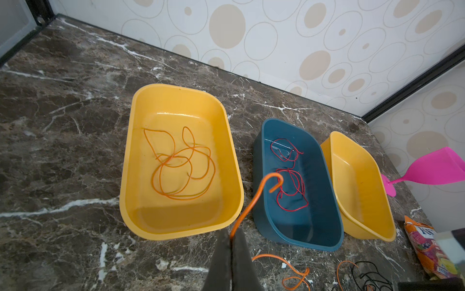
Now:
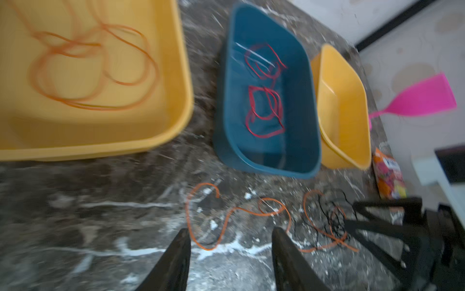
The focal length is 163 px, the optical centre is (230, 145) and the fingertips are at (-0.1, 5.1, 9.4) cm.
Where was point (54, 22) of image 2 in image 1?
[163, 147]
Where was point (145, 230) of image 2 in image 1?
out of view
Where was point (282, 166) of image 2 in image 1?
[310, 238]
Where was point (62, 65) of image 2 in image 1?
[165, 172]
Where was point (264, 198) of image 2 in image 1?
[298, 269]
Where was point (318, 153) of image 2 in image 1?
[340, 227]
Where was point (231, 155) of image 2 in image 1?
[268, 229]
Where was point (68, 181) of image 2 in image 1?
[166, 250]
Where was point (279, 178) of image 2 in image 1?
[310, 249]
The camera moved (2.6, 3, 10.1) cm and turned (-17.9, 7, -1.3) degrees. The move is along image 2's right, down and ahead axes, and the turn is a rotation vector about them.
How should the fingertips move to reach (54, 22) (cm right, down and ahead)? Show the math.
Match in image 1: (163, 147)
Lens distortion: small
With the camera's turn undone = (163, 147) rotated by (17.9, -7, 1.3) degrees = (135, 91)
Disparity in x = 135 - 54 = 81 px
Pixels from centre = 135 - 230 = -95 px
Depth = (focal length × move right - pixels from centre × move ahead) / disparity = (163 × 2.6 - (-95) × 10.1) / 81 = (423.8 - (-959.5)) / 81 = 1383.3 / 81 = 17.1 cm
Right of the camera ≈ -18.5 cm
Down from the camera ≈ -12.1 cm
From the fingertips = (right, down, depth) - fingertips = (-18.5, -12.1, 17.1) - (-0.1, 5.1, 9.4) = (-18.4, -17.2, 7.7) cm
Between the fingers? no
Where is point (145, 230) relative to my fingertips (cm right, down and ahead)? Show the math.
Match in image 1: out of view, so can't triangulate
Depth ≈ 17.0 cm
Right of the camera ≈ -8.9 cm
Down from the camera ≈ 8.3 cm
From the fingertips = (right, down, depth) - fingertips = (-8.9, 8.3, 17.0) - (-0.1, 5.1, 9.4) = (-8.8, 3.2, 7.6) cm
Between the fingers? no
